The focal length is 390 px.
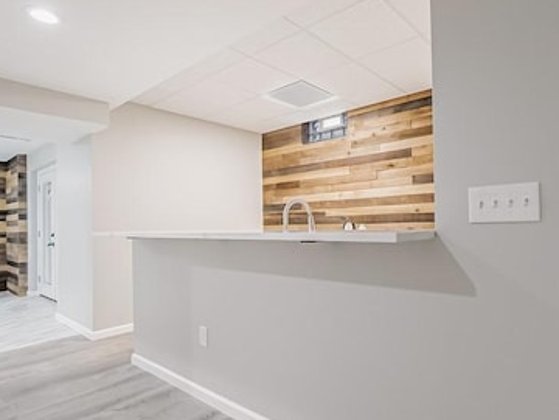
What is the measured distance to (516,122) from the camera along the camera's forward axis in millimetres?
1251

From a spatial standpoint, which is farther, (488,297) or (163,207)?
(163,207)

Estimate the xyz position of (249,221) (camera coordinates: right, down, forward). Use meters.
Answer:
(-0.38, 0.17, 5.92)

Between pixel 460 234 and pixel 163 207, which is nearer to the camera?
pixel 460 234

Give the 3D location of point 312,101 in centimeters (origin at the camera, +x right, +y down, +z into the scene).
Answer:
(42, -122, 440)

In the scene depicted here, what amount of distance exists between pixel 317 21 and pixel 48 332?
451 centimetres

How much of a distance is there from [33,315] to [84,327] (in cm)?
166

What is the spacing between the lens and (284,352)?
6.95ft

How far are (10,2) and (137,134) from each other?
2310 millimetres

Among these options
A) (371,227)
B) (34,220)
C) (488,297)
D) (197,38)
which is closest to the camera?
(488,297)

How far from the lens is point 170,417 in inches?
101

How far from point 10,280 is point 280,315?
25.2ft

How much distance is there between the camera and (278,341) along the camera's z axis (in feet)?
7.07

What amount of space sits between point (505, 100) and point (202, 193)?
4505 mm

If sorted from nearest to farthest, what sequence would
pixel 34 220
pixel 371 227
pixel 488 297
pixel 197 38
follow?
1. pixel 488 297
2. pixel 197 38
3. pixel 371 227
4. pixel 34 220

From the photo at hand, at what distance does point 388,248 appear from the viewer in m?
1.60

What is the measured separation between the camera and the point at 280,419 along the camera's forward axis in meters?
2.17

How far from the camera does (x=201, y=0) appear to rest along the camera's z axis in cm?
246

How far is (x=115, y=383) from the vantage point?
3.19m

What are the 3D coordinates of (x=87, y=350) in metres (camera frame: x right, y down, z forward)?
(-1.78, 1.36, 4.11)

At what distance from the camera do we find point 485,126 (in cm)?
133

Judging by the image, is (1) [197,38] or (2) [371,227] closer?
(1) [197,38]

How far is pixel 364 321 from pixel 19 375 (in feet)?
10.3
